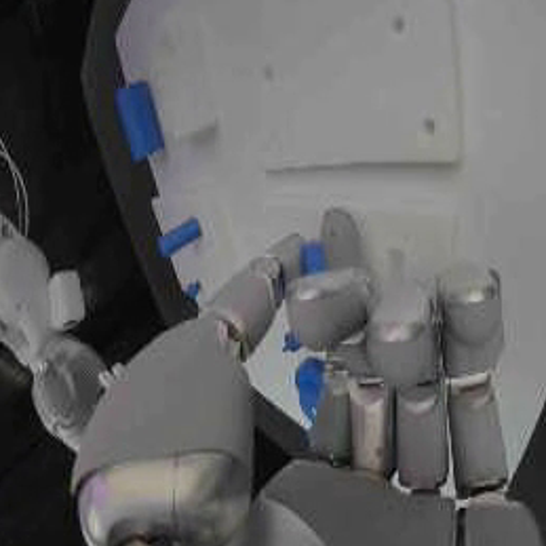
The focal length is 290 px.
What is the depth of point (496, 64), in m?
0.071
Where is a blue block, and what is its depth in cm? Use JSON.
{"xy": [135, 108], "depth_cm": 21.4}
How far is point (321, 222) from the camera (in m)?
0.145
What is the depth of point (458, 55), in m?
0.077
